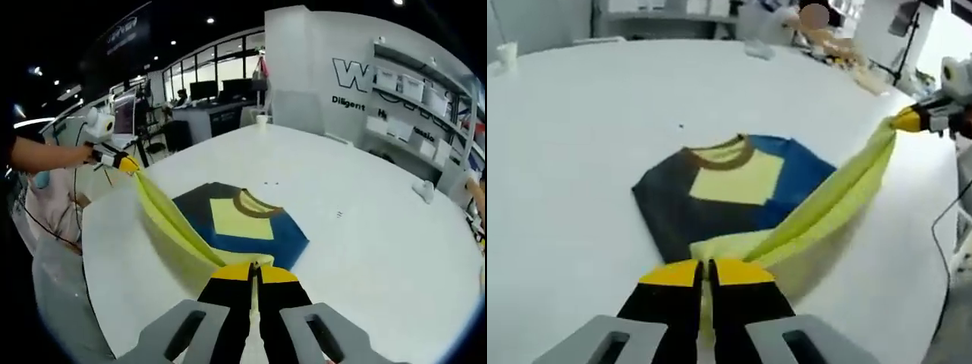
the white table seen at 542,218 z-depth = 23.5 centimeters.
the T-shirt seen at 732,189 compared to the surface at 660,54, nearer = The T-shirt seen at 732,189.
3D distance between the surface at 615,90 and the T-shirt seen at 732,189 = 35.7 centimeters.
camera depth of the surface at 572,11 = 149.9 centimeters.
depth of the surface at 661,30 = 219.1 centimeters.
